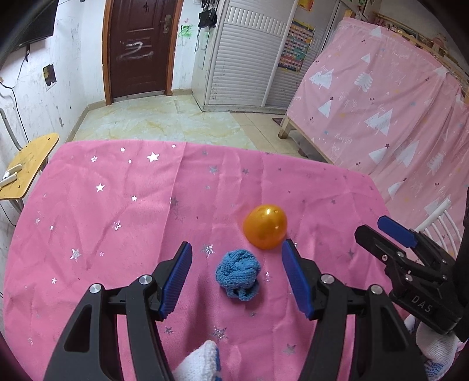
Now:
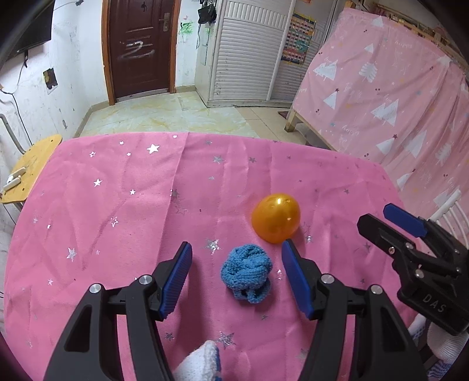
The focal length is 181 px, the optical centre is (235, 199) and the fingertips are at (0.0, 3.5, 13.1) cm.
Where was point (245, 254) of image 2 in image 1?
[237, 258]
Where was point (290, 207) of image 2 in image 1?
[278, 217]
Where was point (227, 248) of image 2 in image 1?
[221, 252]
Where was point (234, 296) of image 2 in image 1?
[227, 294]
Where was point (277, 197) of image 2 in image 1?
[267, 208]
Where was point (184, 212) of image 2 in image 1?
[182, 218]
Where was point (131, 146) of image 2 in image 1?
[132, 153]
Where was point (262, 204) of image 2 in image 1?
[253, 213]
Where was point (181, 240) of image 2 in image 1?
[180, 241]
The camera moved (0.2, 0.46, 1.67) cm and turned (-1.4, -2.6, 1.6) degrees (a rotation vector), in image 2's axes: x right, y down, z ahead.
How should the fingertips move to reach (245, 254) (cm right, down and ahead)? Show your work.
Match in image 1: (237, 258)
Lens distortion: small
Corrected for the turn = (237, 258) rotated by (1.4, 2.6, -1.6) degrees = (247, 253)
Parallax in x = 247 − 245 = 2 px, too small to triangulate
Depth ≈ 11.2 cm
Right of the camera = (x − centre x) × depth ÷ focal length = (245 − 235) × 11.2 ÷ 181 = 0.6 cm
Down from the camera = (y − centre y) × depth ÷ focal length = (254 − 199) × 11.2 ÷ 181 = 3.4 cm
From the fingertips = (right, down, depth) − fingertips = (0.6, 3.4, 11.2) − (0.0, 3.5, 13.1) = (0.6, -0.1, -1.9) cm
Between the fingers? yes
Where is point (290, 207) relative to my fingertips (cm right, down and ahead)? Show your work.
Match in image 1: (278, 217)
Lens distortion: small
Corrected for the turn = (278, 217) rotated by (1.4, 2.6, -1.6) degrees = (287, 211)
Parallax in y = 211 − 207 = 4 px, too small to triangulate
Depth ≈ 13.5 cm
Right of the camera ≈ 4.3 cm
Down from the camera ≈ 0.6 cm
From the fingertips = (right, down, depth) − fingertips = (4.3, 0.6, 13.5) − (0.0, 3.5, 13.1) = (4.3, -2.9, 0.4) cm
Between the fingers? no
